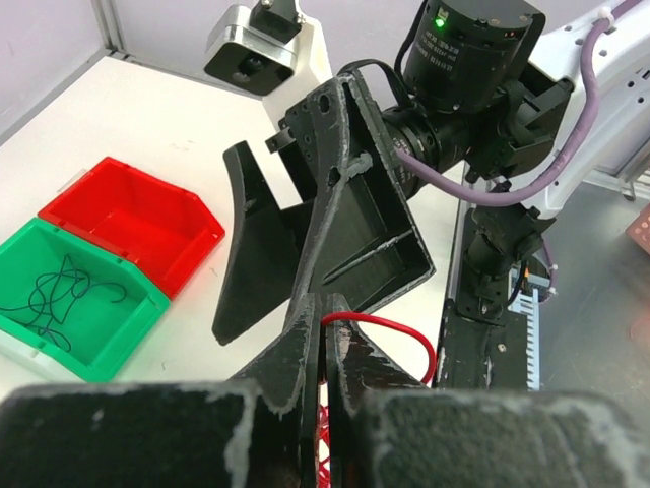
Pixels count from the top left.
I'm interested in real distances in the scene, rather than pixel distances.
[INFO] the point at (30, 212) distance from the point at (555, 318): 74.4 cm
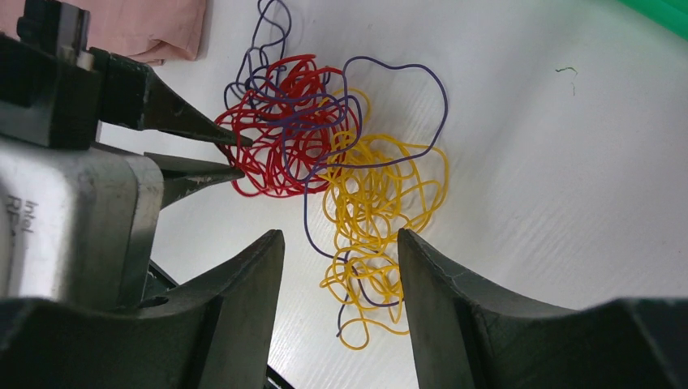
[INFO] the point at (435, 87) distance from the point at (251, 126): 12.4 cm
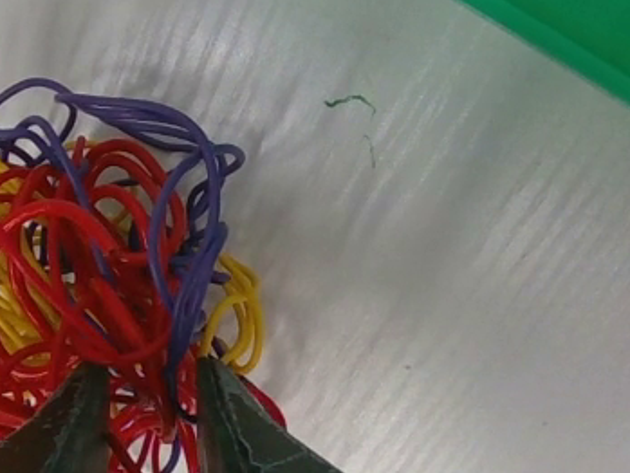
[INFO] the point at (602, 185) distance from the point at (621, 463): 6.4 cm
